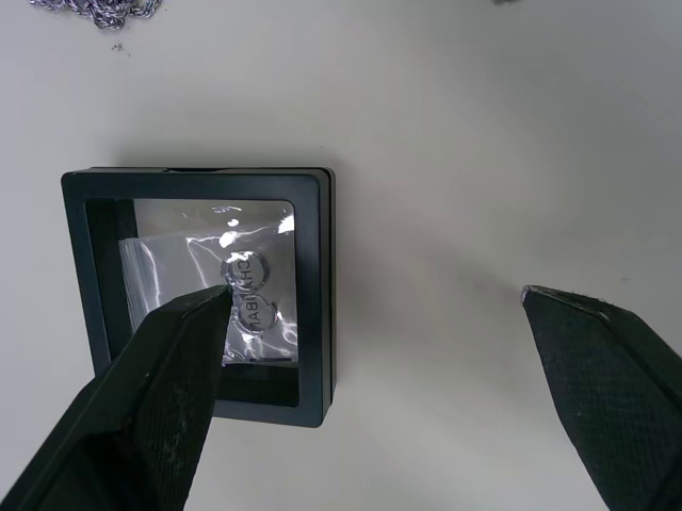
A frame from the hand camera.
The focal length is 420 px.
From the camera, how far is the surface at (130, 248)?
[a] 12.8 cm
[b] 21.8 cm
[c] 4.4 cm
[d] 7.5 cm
[a]
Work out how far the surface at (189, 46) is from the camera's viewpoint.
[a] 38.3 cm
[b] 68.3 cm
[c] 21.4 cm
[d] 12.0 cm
[d]
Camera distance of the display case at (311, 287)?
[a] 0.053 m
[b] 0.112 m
[b]
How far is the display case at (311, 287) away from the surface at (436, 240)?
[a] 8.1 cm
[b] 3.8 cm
[b]
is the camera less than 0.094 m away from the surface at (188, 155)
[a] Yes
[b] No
[b]
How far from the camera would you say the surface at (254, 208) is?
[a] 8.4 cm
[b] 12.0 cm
[b]
